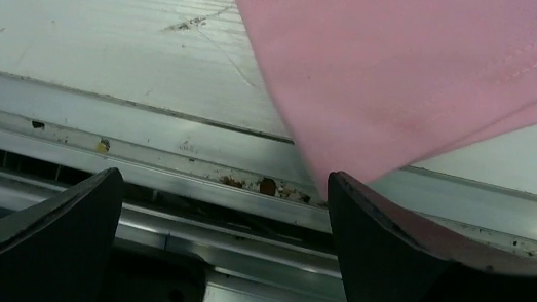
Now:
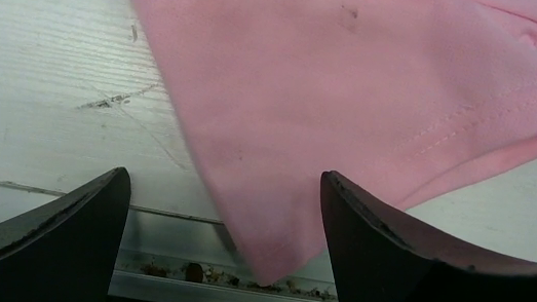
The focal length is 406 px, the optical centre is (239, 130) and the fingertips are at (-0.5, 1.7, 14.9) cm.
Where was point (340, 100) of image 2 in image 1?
[420, 18]
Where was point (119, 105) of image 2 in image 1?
[197, 27]
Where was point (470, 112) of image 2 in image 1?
out of view
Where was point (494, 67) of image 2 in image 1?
out of view
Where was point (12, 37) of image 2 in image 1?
out of view
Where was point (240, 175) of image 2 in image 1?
[309, 95]
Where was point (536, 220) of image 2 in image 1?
out of view
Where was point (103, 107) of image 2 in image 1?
[183, 29]
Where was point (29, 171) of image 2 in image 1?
[123, 86]
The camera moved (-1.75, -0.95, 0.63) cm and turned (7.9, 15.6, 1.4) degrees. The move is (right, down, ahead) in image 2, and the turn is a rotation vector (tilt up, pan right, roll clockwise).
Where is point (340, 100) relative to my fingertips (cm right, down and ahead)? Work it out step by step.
Match in image 1: (420, 18)
Lens distortion: small
Corrected for the turn = (420, 18) rotated by (-7.9, -15.6, -1.4) degrees = (294, 80)
Disparity in x = 294 - 340 = -46 px
Pixels from centre = 294 - 239 = 55 px
Depth = (focal length * move right - pixels from centre * move ahead) / disparity = (406 * (-1.75) - 55 * 0.63) / (-46) = (-710.5 - 34.65) / (-46) = -745.15 / (-46) = 16.2 cm
Right of the camera = (x - centre x) * depth / focal length = (340 - 239) * 16.2 / 406 = 4.0 cm
Down from the camera = (y - centre y) * depth / focal length = (100 - 130) * 16.2 / 406 = -1.2 cm
Offset = (right, down, depth) - fingertips = (4.0, -1.2, 16.2) - (-0.5, 1.7, 14.9) = (4.5, -2.9, 1.3) cm
Between the fingers? no
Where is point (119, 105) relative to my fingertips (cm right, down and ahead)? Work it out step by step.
Match in image 1: (197, 27)
Lens distortion: small
Corrected for the turn = (197, 27) rotated by (-7.9, -15.6, -1.4) degrees = (80, 83)
Disparity in x = 80 - 119 = -39 px
Pixels from centre = 80 - 239 = -159 px
Depth = (focal length * move right - pixels from centre * move ahead) / disparity = (406 * (-1.75) - (-159) * 0.63) / (-39) = (-710.5 - (-100.17)) / (-39) = -610.33 / (-39) = 15.6 cm
Right of the camera = (x - centre x) * depth / focal length = (119 - 239) * 15.6 / 406 = -4.6 cm
Down from the camera = (y - centre y) * depth / focal length = (105 - 130) * 15.6 / 406 = -1.0 cm
Offset = (right, down, depth) - fingertips = (-4.6, -1.0, 15.6) - (-0.5, 1.7, 14.9) = (-4.1, -2.7, 0.7) cm
Between the fingers? no
